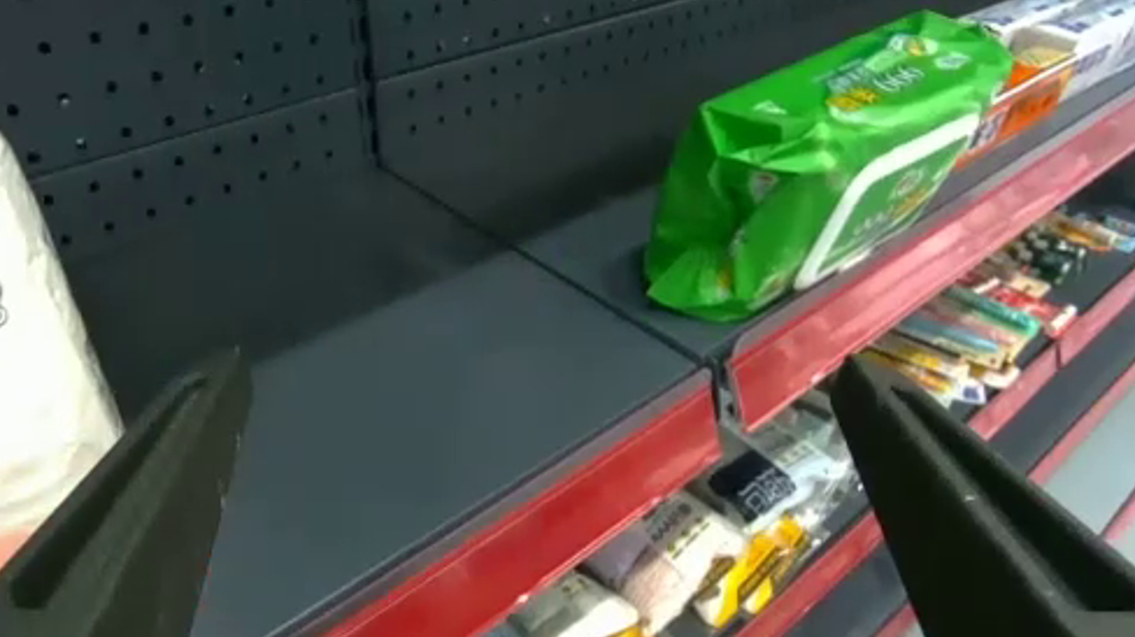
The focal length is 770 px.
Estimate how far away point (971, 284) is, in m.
1.11
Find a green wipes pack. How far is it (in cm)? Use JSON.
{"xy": [812, 159], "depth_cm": 32.3}
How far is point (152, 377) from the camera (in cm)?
37.8
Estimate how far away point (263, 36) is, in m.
0.47
